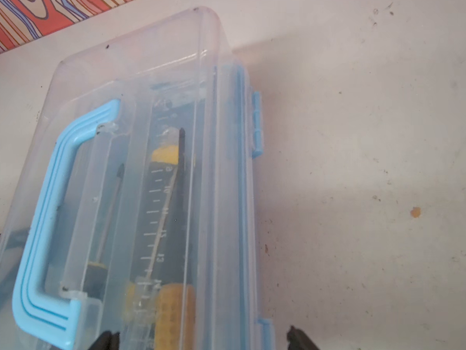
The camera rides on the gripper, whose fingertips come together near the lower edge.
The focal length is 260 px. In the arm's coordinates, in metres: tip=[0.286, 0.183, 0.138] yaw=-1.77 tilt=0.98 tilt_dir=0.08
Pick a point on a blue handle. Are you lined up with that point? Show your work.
Blue handle: at (47, 315)
Spot straight below the gripper: (257, 337)
Error right in the picture ≈ -0.094 m
Error up in the picture ≈ 0.012 m
Picture right, in the arm's axes = (cos(yaw), sin(yaw)) = (cos(-1.77), sin(-1.77)) = (-0.198, -0.980)
Picture up, in the arm's axes = (-sin(yaw), cos(yaw)) = (0.980, -0.198)
Move = error right * picture right + error up * picture up = -0.094 * (-0.198, -0.980) + 0.012 * (0.980, -0.198) = (0.030, 0.090) m
Target = tip + move = (0.286, 0.183) + (0.030, 0.090) = (0.316, 0.273) m
Distance to move = sqrt(0.030^2 + 0.090^2) = 0.095 m
Lined up (within 0.02 m)? 0.095 >= 0.02, so no
